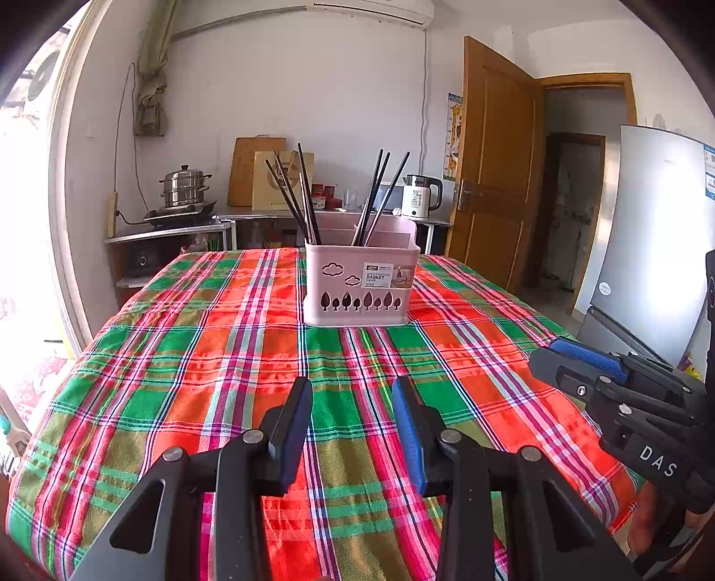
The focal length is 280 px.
[INFO] the spot at (177, 320) z-depth: 33.1 cm
[INFO] depth order the spot at (167, 335) vs the spot at (145, 157) - farther: the spot at (145, 157)
[INFO] camera range to the spot at (552, 207): 258.4 cm
[INFO] real distance the spot at (177, 320) to the spot at (250, 411): 20.8 cm
[INFO] depth diff the spot at (424, 217) - the spot at (278, 332): 100.7 cm
